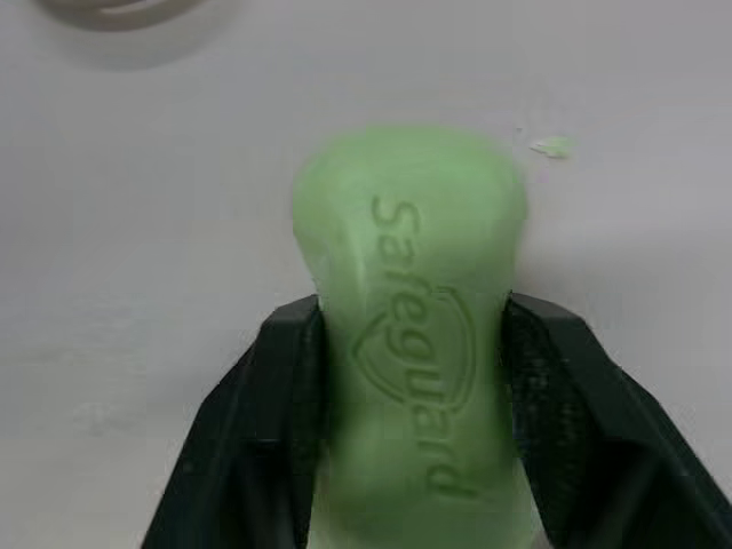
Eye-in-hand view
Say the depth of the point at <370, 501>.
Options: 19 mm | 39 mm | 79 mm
79 mm

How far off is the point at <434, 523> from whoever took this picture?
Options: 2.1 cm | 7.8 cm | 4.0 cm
7.8 cm

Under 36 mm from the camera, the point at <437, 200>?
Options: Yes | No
No

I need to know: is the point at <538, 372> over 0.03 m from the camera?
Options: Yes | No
Yes

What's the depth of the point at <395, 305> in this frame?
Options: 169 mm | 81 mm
81 mm

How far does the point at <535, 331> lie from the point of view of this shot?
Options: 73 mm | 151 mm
73 mm

